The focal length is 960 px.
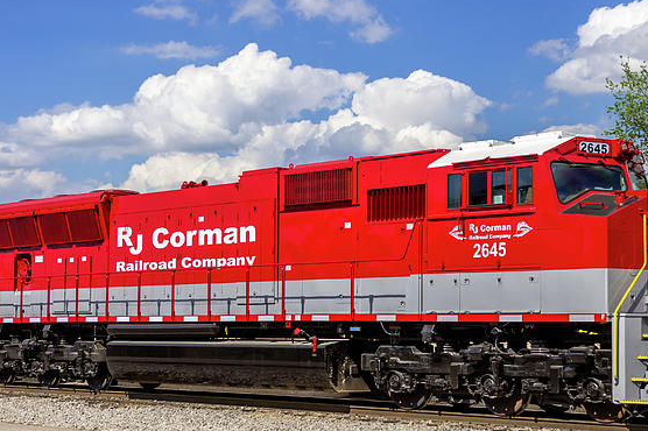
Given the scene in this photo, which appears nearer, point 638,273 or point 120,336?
point 638,273

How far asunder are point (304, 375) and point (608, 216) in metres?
5.94

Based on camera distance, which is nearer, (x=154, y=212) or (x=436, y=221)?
(x=436, y=221)

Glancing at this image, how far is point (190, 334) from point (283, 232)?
9.48 feet

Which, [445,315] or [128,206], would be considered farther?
[128,206]

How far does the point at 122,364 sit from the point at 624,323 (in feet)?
34.4

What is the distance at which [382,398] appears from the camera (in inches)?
692

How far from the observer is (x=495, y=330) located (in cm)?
1429

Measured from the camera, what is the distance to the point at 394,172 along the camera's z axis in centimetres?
1580

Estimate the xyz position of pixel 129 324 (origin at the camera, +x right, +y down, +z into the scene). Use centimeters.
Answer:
(-388, 218, 1935)

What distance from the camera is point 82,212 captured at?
20.8 metres

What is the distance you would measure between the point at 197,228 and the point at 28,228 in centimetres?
539

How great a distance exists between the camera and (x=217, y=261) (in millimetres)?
18291

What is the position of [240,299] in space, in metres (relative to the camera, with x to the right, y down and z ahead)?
(-1.53, 1.55, 17.71)

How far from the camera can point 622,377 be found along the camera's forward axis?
41.5 ft

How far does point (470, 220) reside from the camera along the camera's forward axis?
14.7m

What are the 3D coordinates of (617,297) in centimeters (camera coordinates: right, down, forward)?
(408, 114, 1326)

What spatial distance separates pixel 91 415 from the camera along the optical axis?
16364mm

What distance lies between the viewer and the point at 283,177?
17.5 m

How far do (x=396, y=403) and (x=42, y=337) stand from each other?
30.3ft

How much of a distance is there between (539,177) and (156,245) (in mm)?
8546
